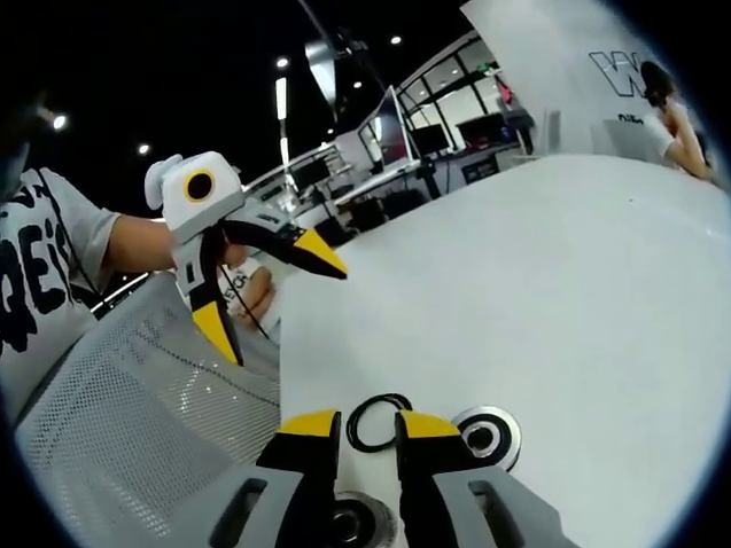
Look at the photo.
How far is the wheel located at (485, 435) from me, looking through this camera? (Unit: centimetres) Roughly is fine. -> 9 centimetres.
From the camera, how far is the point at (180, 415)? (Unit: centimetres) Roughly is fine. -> 15 centimetres.
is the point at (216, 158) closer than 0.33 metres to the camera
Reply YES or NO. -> YES.
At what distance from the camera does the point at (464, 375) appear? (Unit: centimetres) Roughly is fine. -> 15 centimetres.
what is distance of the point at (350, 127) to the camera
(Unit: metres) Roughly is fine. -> 3.97 metres.
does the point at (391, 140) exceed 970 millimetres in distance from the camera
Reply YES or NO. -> NO.
